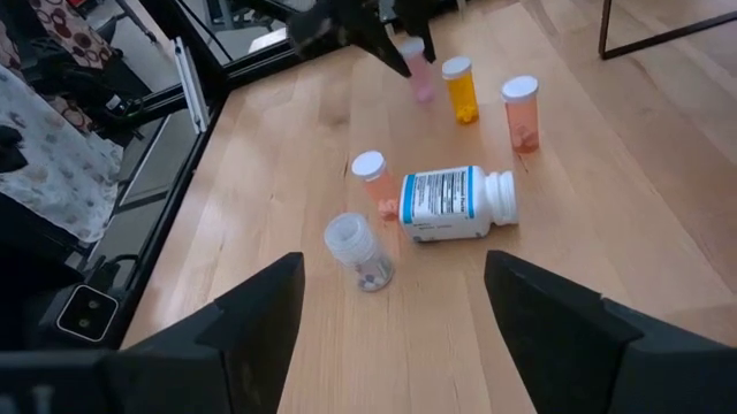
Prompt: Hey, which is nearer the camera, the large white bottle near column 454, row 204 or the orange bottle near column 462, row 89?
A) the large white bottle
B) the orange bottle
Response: A) the large white bottle

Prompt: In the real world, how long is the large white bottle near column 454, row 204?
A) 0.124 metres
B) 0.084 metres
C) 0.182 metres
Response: B) 0.084 metres

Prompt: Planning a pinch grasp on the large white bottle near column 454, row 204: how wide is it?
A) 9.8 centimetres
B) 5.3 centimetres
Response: B) 5.3 centimetres

